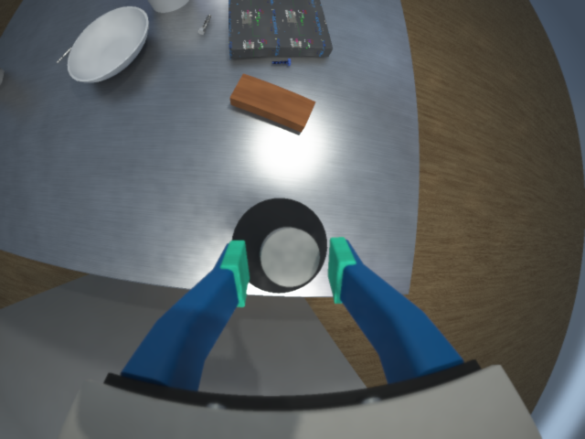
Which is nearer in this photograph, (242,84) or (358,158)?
(242,84)

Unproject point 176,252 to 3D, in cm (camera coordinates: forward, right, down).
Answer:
(25.3, -12.8, 3.7)

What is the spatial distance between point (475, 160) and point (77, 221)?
1726 mm

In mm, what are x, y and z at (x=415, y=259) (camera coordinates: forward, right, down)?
(1121, 610, 197)

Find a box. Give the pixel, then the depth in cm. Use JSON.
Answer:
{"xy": [277, 28], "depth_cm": 24.7}

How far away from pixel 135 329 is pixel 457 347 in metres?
1.711

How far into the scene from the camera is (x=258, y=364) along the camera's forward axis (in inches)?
17.59

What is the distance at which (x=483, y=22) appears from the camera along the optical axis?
1.284 metres

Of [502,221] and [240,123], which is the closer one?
[240,123]

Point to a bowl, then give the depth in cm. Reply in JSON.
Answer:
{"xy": [108, 45], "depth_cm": 22.3}

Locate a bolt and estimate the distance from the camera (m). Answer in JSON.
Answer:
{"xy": [282, 62], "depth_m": 0.263}

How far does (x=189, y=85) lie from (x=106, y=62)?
145 mm

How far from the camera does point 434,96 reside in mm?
1141

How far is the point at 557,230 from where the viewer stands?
1453 millimetres

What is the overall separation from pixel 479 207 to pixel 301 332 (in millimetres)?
1301

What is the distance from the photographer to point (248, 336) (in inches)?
22.51

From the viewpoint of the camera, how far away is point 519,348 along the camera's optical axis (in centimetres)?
138.3

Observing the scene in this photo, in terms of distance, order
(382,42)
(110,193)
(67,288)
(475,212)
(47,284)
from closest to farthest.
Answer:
1. (110,193)
2. (382,42)
3. (67,288)
4. (47,284)
5. (475,212)

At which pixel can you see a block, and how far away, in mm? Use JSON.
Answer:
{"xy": [272, 102], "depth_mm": 249}

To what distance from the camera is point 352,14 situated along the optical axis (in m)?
0.285

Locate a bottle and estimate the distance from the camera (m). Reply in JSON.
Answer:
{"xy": [283, 246], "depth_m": 0.123}

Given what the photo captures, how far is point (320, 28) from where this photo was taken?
0.256m
